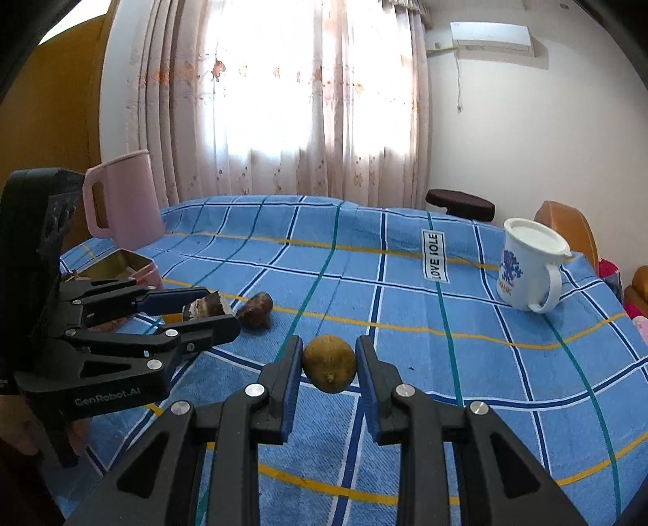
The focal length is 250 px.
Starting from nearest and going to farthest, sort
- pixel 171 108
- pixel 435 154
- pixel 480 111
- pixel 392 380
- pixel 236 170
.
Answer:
1. pixel 392 380
2. pixel 171 108
3. pixel 236 170
4. pixel 480 111
5. pixel 435 154

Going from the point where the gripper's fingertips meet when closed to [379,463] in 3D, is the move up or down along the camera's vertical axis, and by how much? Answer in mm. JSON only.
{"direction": "down", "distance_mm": 77}

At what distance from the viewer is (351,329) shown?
232mm

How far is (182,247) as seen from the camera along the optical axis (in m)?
0.418

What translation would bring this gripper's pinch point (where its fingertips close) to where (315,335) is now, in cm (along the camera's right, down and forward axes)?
(-1.1, 1.6, 9.7)

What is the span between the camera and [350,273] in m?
0.325

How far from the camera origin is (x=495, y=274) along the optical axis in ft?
1.018

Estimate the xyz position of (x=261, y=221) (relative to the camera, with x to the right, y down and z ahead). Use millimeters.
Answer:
(-120, -103, 434)

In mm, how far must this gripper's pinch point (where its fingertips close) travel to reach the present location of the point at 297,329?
109

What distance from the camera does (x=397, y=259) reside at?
0.350 m

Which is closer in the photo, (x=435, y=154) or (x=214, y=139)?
(x=214, y=139)

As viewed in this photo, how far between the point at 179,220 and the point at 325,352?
55.6cm

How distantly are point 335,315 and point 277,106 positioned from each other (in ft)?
4.277

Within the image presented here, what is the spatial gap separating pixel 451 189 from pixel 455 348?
7.867 ft

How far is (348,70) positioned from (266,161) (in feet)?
2.794

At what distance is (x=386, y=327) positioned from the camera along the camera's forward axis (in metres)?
0.233

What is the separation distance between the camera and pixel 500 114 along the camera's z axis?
56.41 inches

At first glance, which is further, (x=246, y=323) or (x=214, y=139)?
(x=214, y=139)

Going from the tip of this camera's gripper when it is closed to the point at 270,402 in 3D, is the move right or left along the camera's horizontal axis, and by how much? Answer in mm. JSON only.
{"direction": "left", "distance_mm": 20}

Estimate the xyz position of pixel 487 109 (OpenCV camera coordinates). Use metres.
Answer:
(1.458, -1.539, 1.502)

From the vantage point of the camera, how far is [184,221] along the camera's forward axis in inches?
19.58

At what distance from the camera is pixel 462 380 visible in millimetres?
169

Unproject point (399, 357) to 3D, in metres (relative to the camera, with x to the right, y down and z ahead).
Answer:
(0.062, 0.067, 0.197)

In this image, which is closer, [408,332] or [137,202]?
[408,332]

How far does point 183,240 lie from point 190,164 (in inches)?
29.05

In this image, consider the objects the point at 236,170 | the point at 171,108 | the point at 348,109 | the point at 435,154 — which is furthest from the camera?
the point at 435,154

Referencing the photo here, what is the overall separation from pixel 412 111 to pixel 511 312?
2188 mm
